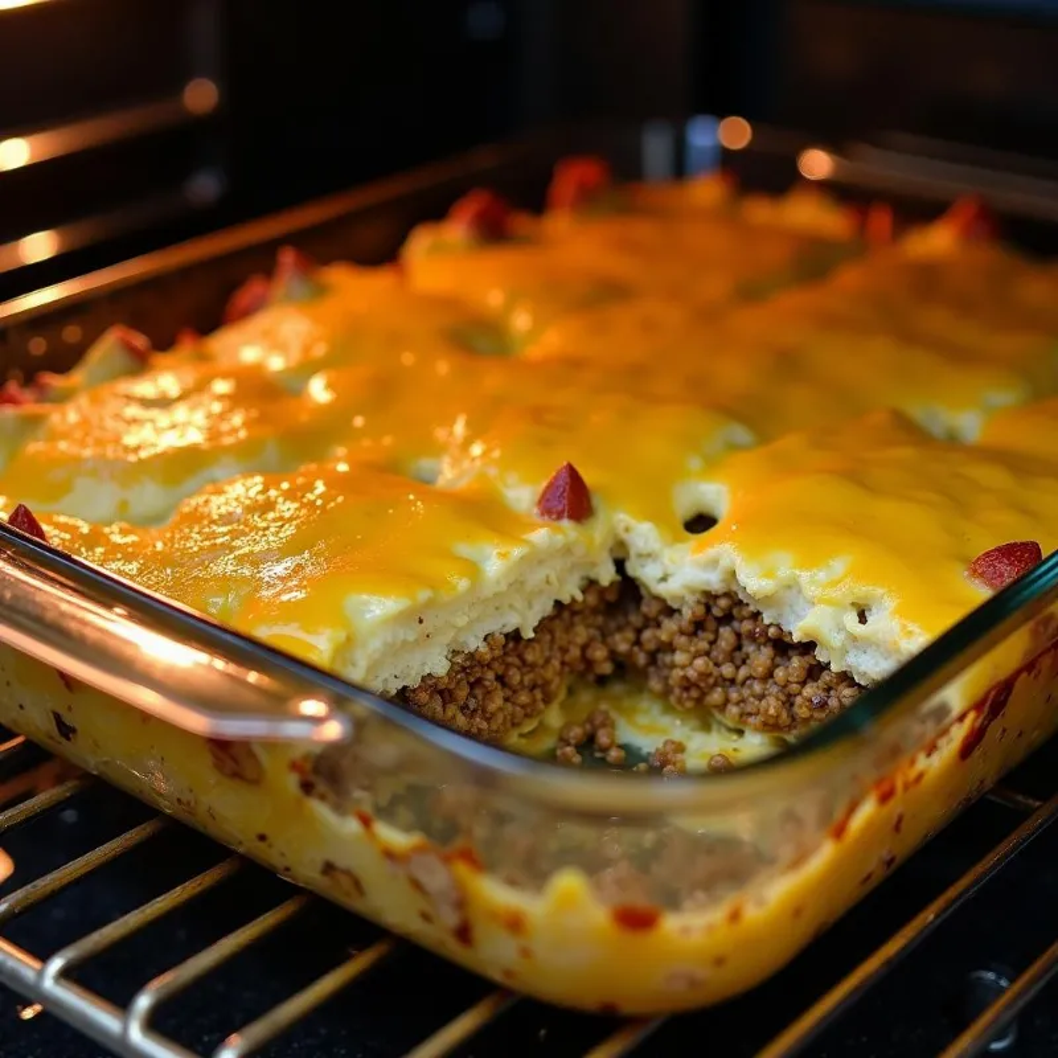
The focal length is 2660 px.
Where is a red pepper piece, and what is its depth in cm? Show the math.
Location: (1005, 564)
Endpoints: (971, 578), (1041, 549)
Size in pixels = √((1041 − 971)² + (578 − 549)²) = 76 px
Physical size ≈ 1.9 cm
Distance = focal length × physical size / size in pixels = 2660 × 1.9 / 76 = 66.5 cm
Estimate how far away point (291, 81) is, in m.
0.93
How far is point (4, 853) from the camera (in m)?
0.71
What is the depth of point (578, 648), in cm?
73.2
